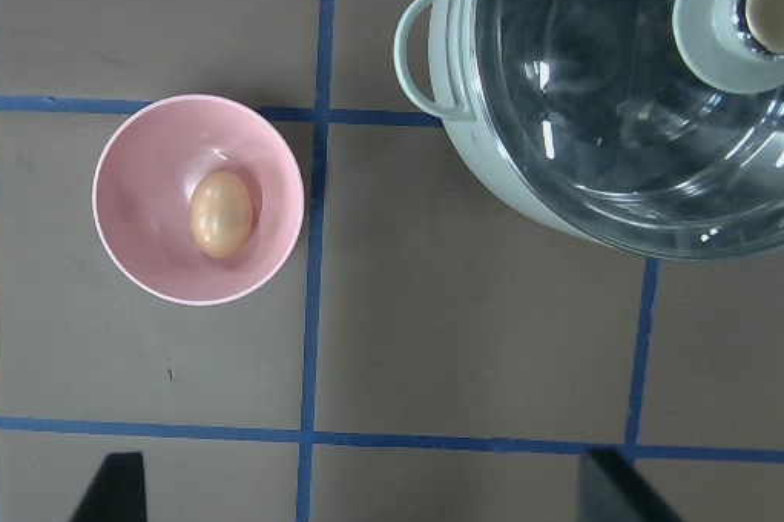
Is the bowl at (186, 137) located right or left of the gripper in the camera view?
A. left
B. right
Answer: A
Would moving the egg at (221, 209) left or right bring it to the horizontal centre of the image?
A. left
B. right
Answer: B
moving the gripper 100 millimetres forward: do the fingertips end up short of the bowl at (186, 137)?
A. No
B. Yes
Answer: B
